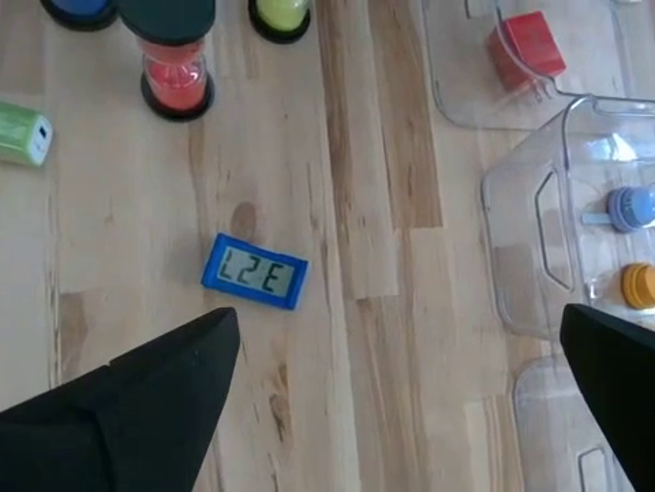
1. So how far away from us is the red block at <526, 43> in this picture (inches)? Round it. Reply in plain English.
The z-distance from the camera to the red block at <526, 43> is 14 inches.
2. Which is closest to the camera between the green plug at <3, 131> and point <597, 416>? Reply in plain English.
Of the green plug at <3, 131> and point <597, 416>, the one in front from the camera's view is point <597, 416>.
3. What's the camera's distance to the wooden desk at <373, 398> (inches)? Round it. Reply in plain English.
The distance between the lens and the wooden desk at <373, 398> is 12 inches.
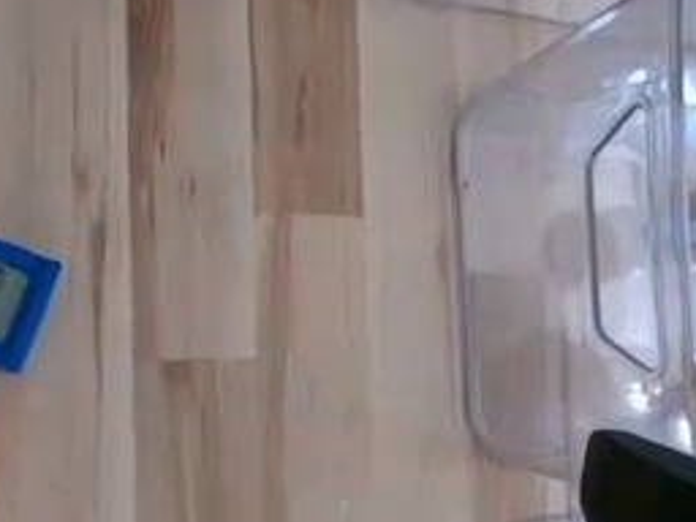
4. So how far away from us is point <330, 471> in this picture (inches)? Round it. Reply in plain English.
The z-distance from the camera to point <330, 471> is 12 inches.
5. Which is closest to the camera between point <36, 498> and point <569, 107>? Reply in plain English.
Of point <36, 498> and point <569, 107>, the one in front from the camera's view is point <36, 498>.
6. What's the camera's distance to point <531, 80> (inches)? Round it. Reply in plain English.
The distance between the lens and point <531, 80> is 14 inches.
